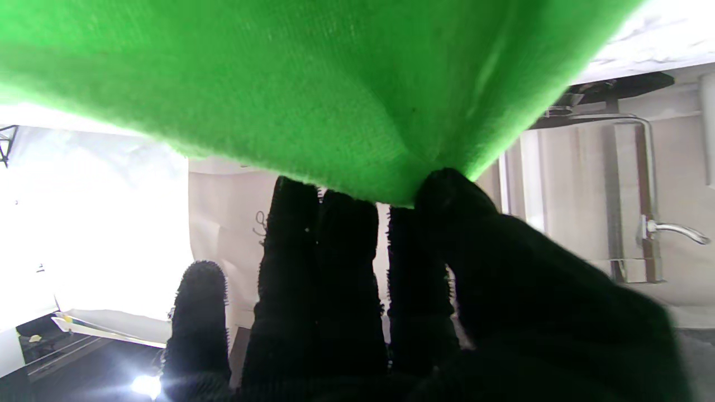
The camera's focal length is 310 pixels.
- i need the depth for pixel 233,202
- 54.7 centimetres
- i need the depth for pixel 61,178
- 224.6 centimetres
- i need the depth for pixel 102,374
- 371.9 centimetres
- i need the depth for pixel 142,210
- 200.1 centimetres
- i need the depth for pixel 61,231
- 227.0 centimetres
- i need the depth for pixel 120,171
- 204.1 centimetres
